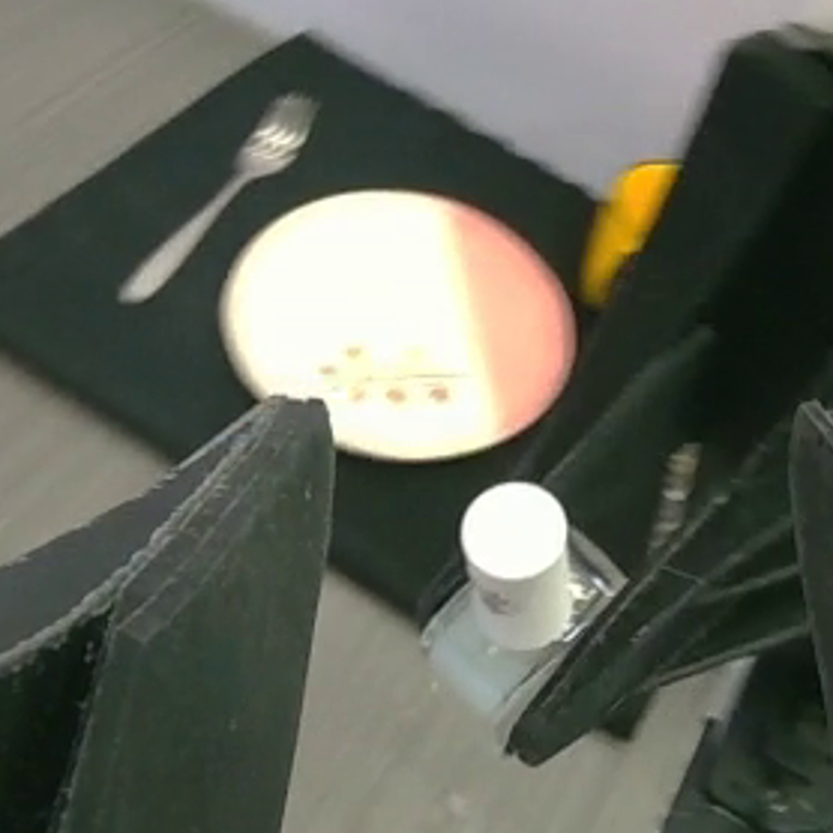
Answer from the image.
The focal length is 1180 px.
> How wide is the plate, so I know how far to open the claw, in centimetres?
Somewhere near 21.4 centimeters.
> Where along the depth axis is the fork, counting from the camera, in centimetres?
The fork sits about 81.5 centimeters away.
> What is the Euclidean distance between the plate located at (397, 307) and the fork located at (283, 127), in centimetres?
The distance is about 17.5 centimeters.
